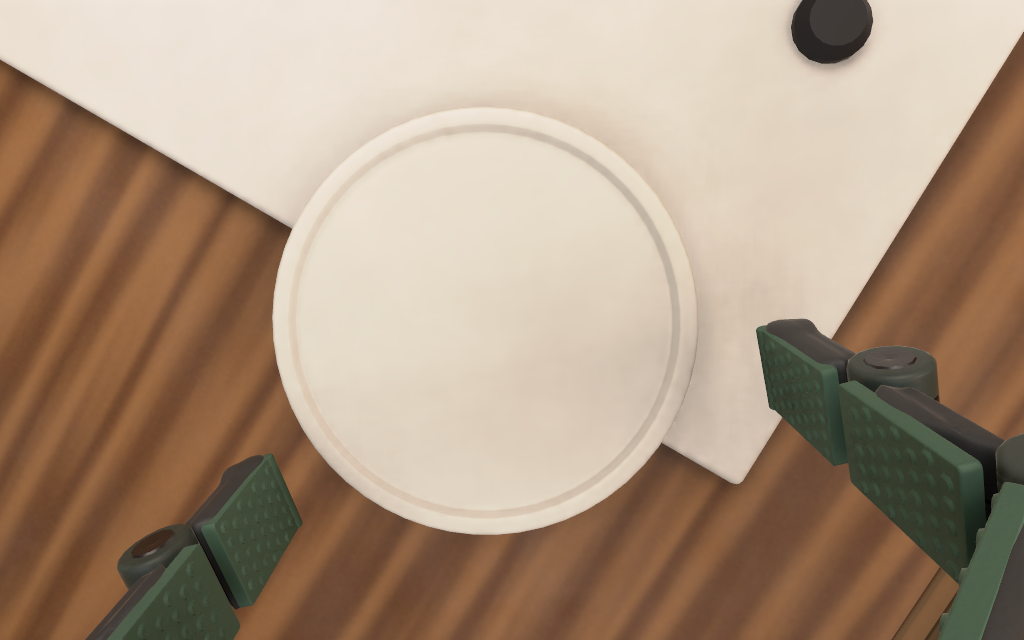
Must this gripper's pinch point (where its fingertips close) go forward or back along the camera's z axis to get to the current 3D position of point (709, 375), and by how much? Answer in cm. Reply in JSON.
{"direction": "forward", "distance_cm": 2.8}

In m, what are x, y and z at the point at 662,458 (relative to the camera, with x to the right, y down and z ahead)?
(0.052, 0.048, 0.209)

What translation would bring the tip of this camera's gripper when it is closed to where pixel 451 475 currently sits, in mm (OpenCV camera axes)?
(-19, 14, 2)

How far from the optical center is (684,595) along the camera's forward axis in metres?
0.21

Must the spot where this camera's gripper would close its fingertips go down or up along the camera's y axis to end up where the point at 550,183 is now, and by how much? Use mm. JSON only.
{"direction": "up", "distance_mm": 68}

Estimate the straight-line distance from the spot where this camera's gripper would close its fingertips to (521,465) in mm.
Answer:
10

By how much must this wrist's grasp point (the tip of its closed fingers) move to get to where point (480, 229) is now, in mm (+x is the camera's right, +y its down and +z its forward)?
(-10, -56, -2)

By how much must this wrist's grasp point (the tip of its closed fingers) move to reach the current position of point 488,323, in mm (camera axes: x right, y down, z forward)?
(-8, -30, -1)

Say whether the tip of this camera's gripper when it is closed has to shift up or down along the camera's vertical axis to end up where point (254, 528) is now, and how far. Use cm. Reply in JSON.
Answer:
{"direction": "down", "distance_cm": 2.2}

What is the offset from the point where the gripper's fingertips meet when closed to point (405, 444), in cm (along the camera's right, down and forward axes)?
(-3.2, 0.5, 0.3)

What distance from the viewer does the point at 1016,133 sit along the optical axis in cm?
19.4

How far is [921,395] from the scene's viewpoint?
113 millimetres

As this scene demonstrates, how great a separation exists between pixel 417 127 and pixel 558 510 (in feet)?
0.37

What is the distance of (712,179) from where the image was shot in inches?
7.63

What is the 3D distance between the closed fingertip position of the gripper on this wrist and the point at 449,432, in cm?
2.0

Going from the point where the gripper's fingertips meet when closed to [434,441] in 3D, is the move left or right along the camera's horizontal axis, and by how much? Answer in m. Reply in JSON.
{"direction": "left", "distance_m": 0.024}

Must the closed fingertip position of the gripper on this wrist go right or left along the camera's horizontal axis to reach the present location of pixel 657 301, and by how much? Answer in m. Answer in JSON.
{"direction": "right", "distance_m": 0.038}

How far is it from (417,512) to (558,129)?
11.4cm

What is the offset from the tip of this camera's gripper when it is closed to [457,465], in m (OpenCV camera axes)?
(-0.017, 0.011, 0.002)

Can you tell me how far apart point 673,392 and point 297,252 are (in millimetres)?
112
